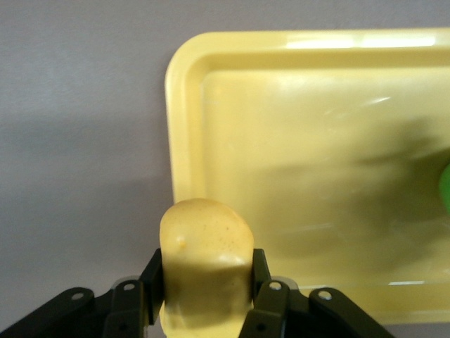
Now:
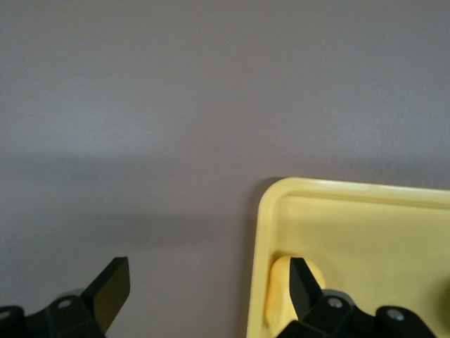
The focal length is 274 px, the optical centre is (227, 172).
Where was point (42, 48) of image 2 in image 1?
out of view
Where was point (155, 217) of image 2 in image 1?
[45, 128]
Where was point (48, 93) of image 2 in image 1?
out of view
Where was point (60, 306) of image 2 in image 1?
on the gripper
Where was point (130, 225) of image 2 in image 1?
[16, 143]
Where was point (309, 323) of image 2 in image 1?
on the gripper
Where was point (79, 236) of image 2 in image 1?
out of view
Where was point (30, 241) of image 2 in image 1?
out of view
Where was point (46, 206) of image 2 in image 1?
out of view
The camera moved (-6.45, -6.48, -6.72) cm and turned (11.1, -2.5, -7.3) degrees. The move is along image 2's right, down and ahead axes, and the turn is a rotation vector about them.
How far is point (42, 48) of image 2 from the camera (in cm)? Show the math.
Same point in image 1: out of view, so can't triangulate
Estimated depth ≈ 31.7 cm
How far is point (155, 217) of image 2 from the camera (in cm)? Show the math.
Same point in image 1: (45, 128)
Lens distortion: small
Without the rotation = (45, 128) rotated by (-11.1, 2.5, 7.3) degrees = (68, 161)
Disparity in x = 68 − 155 = -87 px
Pixels from centre = 68 − 227 = -159 px
Depth = (focal length × move right − pixels from centre × move ahead) / disparity = (274 × (-6.45) − (-159) × (-6.72)) / (-87) = (-1767.3 − 1068.48) / (-87) = -2835.78 / (-87) = 32.6 cm
